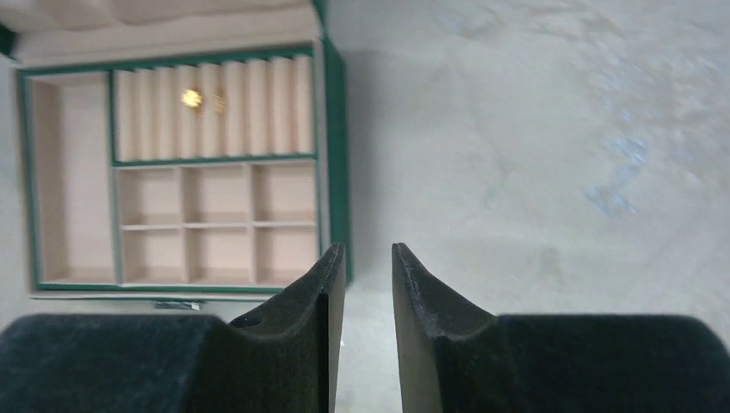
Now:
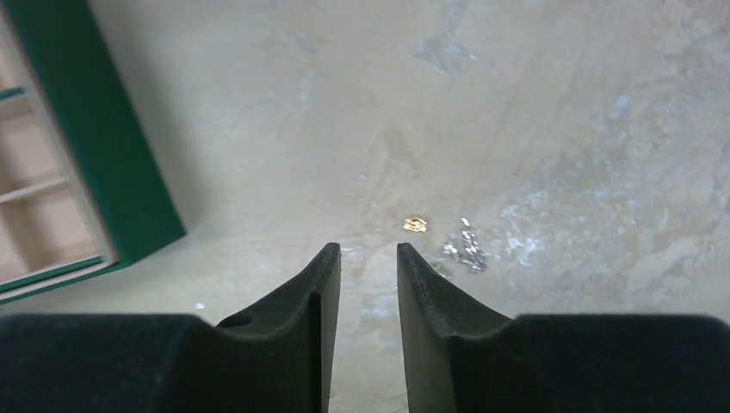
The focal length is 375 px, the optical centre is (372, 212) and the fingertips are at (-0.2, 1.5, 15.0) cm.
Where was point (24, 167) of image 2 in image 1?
[275, 203]
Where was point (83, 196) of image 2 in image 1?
[325, 241]
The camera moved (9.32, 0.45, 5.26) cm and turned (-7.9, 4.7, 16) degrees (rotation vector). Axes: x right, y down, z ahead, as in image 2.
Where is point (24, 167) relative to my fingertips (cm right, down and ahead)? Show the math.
Same point in image 1: (275, 203)
Lens distortion: small
Corrected for the turn = (275, 203) rotated by (7.9, -4.7, -16) degrees = (235, 183)
Parallax in x = 235 - 24 = 211 px
Pixels from centre = 235 - 372 = -137 px
Depth = (focal length · move right - pixels from centre · move ahead) / parallax = (375 · 9.32 - (-137) · 5.26) / 211 = (3495 - (-720.62)) / 211 = 4215.62 / 211 = 20.0 cm
Right of the camera ≈ -18.8 cm
Down from the camera ≈ -2.5 cm
Offset = (right, down, depth) - fingertips = (-18.8, -2.5, 20.0) - (-0.2, 1.5, 15.0) = (-18.6, -4.0, 5.0) cm
Between the fingers? no
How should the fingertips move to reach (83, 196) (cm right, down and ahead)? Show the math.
Same point in image 1: (325, 241)
Lens distortion: small
Corrected for the turn = (325, 241) rotated by (7.9, -4.7, -16) degrees = (297, 206)
Parallax in x = 297 - 83 = 214 px
Pixels from centre = 297 - 372 = -75 px
Depth = (focal length · move right - pixels from centre · move ahead) / parallax = (375 · 9.32 - (-75) · 5.26) / 214 = (3495 - (-394.5)) / 214 = 3889.5 / 214 = 18.2 cm
Right of the camera ≈ -14.2 cm
Down from the camera ≈ -0.8 cm
Offset = (right, down, depth) - fingertips = (-14.2, -0.8, 18.2) - (-0.2, 1.5, 15.0) = (-14.0, -2.3, 3.2) cm
Between the fingers? no
